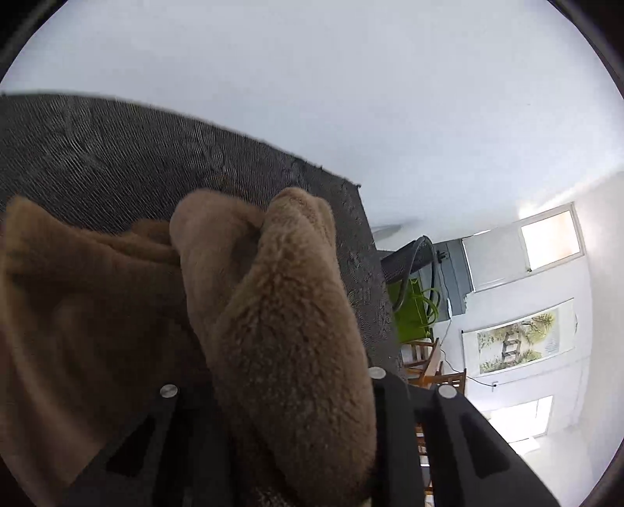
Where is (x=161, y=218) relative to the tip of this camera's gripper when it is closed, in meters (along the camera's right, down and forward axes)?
(-0.125, -0.074, 0.047)

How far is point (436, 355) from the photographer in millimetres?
1915

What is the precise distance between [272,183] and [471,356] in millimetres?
3110

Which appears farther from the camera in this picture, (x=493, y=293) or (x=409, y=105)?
(x=493, y=293)

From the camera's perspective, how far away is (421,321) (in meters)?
0.898

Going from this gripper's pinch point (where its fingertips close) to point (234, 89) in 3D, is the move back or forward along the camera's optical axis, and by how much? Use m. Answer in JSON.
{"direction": "forward", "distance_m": 0.074}

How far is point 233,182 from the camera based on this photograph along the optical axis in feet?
0.837

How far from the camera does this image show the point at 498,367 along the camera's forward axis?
203.6cm

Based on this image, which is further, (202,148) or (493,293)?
(493,293)

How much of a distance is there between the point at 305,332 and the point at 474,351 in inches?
124.82

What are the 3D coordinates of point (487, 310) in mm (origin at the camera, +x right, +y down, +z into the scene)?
(2069, 521, 2132)

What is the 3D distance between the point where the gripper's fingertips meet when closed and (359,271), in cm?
30.9

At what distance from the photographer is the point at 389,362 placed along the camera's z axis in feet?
1.386

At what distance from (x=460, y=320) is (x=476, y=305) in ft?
0.890

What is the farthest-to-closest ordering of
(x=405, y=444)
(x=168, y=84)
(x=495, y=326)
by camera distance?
1. (x=495, y=326)
2. (x=168, y=84)
3. (x=405, y=444)

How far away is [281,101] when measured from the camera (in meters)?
0.246

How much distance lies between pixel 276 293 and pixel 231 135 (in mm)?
283

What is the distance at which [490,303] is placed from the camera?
2112 mm

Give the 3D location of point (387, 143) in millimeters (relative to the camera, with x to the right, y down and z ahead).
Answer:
(151, -227, 390)

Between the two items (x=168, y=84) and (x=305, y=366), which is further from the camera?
(x=168, y=84)

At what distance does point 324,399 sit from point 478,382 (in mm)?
3406

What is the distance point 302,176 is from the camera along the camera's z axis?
0.371m

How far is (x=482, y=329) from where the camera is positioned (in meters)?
2.189

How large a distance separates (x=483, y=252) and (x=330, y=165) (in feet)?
8.297

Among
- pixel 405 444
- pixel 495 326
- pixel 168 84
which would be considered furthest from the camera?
pixel 495 326

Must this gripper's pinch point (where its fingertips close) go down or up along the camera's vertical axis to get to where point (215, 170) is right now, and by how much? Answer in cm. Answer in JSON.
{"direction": "up", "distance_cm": 13.9}

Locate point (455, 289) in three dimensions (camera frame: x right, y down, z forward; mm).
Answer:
(1699, 276, 2347)
